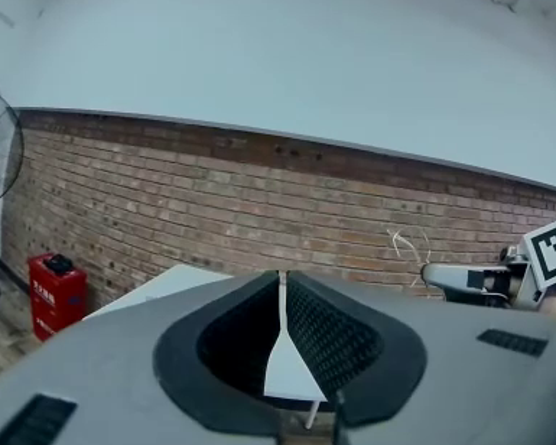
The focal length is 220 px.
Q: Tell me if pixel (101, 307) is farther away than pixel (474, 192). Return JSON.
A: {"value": true}
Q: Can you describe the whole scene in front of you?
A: A dark gripper with textured inner surfaces is in the foreground, with a white item that narrows to a thin stem between its fingers. Behind it is a brick wall with a pale area above, a red container on the left, and a white and black device with a black-and-white marker on the right.
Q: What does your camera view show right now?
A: It shows a white, spatula-shaped item between dark textured gripper fingers, with a brick wall, a red container and a robot arm-like device behind.
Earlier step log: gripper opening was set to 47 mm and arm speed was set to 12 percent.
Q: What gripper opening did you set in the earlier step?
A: 47 mm
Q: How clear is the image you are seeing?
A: The image is fairly soft and slightly blurry, though the scene is bright.
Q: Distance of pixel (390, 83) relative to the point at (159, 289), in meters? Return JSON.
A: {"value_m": 1.300}
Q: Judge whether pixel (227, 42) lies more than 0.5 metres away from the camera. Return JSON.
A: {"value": true}
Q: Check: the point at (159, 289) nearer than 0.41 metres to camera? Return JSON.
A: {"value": false}
